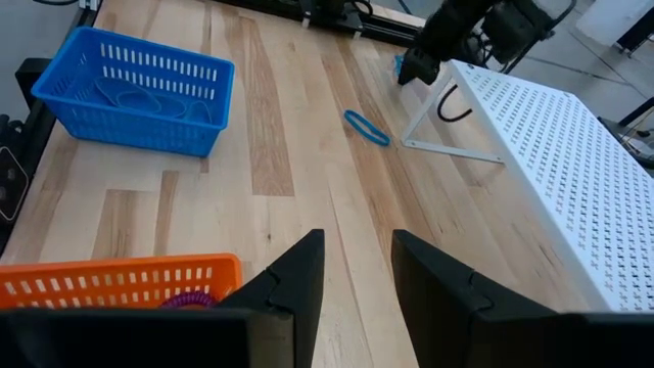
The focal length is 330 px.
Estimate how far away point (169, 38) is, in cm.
46.2
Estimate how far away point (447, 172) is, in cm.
49.0
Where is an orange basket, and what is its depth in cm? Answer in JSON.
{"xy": [133, 282], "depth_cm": 22.5}
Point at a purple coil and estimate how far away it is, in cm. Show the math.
Pixel: (196, 297)
Opposite edges: (165, 300), (213, 299)
Size in pixels = sqrt((213 - 165)^2 + (300 - 299)^2) = 48 px
Real size ≈ 3.4 cm
Depth = focal length * real size / size in pixels = 330 * 3.4 / 48 = 23.4 cm
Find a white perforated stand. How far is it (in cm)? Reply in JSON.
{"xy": [589, 185], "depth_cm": 31.7}
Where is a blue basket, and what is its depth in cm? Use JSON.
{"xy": [187, 77], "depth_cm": 37.9}
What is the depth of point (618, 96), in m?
3.654
